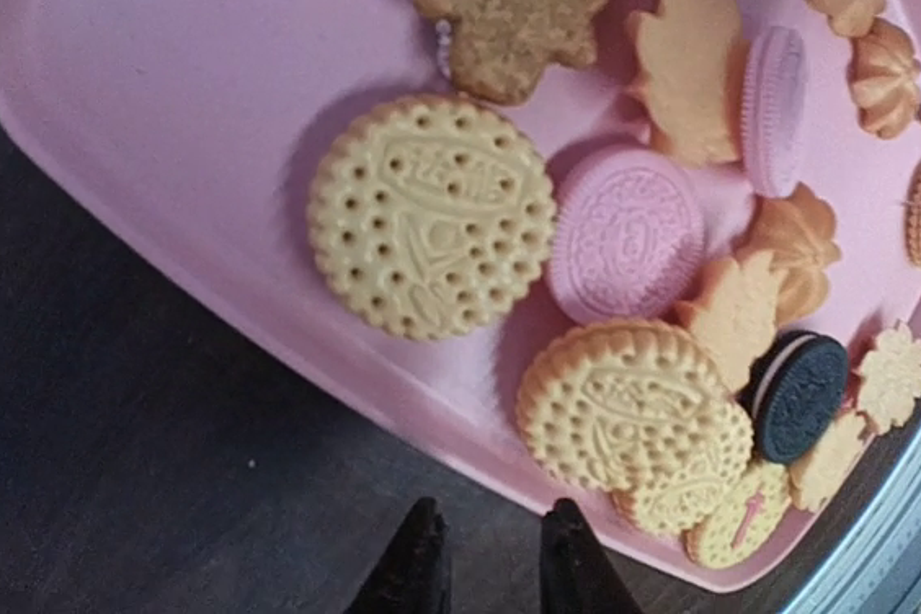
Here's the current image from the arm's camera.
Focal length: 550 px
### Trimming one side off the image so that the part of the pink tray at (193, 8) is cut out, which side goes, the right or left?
Left.

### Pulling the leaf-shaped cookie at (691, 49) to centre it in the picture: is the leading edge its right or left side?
Left.

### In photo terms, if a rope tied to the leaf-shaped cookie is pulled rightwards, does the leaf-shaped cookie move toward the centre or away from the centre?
Away from the centre.

